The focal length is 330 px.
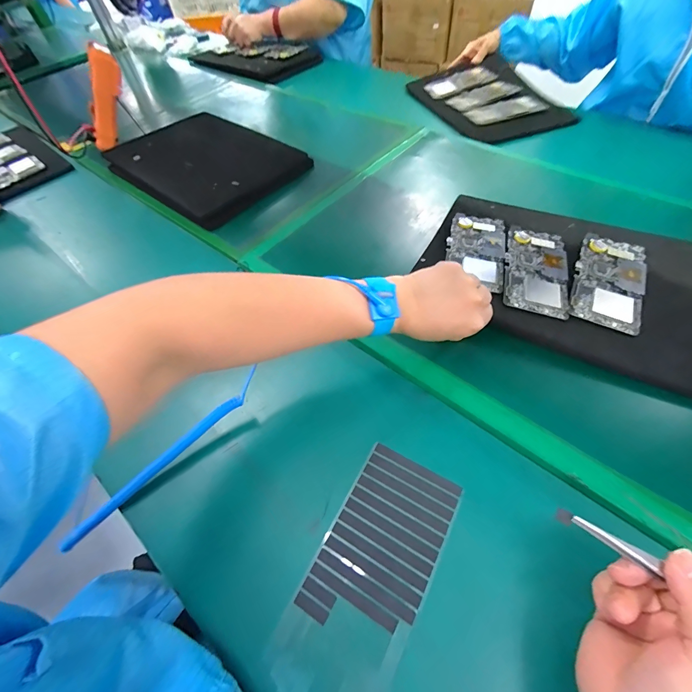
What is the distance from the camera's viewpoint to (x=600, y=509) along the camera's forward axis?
28.5 centimetres

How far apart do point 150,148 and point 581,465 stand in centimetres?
88.0

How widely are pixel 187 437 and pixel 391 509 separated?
8.55 inches

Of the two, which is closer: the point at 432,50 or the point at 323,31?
the point at 323,31

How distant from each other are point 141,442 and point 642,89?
102.6 centimetres

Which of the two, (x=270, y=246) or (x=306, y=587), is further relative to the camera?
(x=270, y=246)

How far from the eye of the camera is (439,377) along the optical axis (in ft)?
1.231

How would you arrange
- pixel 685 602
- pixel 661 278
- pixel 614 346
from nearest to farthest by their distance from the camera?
pixel 685 602 → pixel 614 346 → pixel 661 278

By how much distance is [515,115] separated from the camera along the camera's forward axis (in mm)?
710

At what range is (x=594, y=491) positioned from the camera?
0.293m

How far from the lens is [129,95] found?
41.06 inches

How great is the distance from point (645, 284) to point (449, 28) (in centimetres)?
132.6

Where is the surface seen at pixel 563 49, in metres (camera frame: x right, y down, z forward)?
(0.515, -0.703, 0.793)

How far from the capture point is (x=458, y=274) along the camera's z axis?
12.34 inches

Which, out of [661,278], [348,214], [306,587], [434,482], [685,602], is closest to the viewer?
[685,602]

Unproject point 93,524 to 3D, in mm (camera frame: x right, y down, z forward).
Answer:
(-251, 177, 333)

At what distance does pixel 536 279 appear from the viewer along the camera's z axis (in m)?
0.412

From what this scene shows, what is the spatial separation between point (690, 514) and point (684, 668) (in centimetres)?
14.8

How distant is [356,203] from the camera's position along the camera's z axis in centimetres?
58.3

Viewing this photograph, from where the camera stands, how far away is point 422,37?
123.9cm

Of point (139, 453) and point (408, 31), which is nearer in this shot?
point (139, 453)

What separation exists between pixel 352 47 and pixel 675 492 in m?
1.329

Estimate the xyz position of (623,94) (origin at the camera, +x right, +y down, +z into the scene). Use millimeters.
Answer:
(557, -505, 671)
